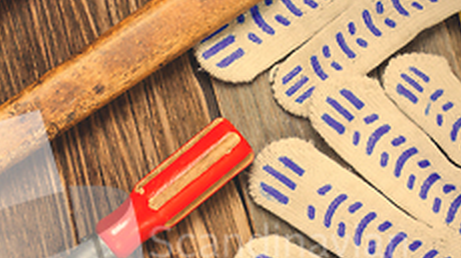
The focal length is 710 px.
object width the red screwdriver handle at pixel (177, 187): 20 mm.
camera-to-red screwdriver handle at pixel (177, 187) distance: 255 mm.
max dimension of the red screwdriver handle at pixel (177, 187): 63 mm.
